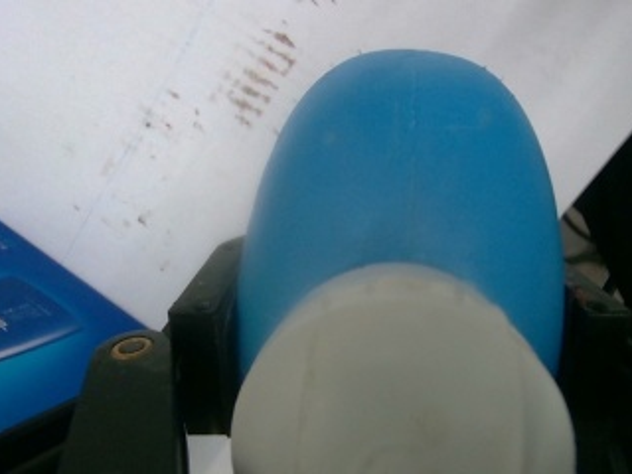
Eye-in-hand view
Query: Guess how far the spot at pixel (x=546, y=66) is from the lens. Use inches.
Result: 12 in
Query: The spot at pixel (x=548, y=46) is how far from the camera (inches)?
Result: 12 in
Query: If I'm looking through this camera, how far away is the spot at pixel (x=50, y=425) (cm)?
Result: 7 cm
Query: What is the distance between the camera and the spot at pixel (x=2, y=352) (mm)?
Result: 269 mm
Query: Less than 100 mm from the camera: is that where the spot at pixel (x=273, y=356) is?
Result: yes
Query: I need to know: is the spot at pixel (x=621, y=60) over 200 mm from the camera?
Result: yes
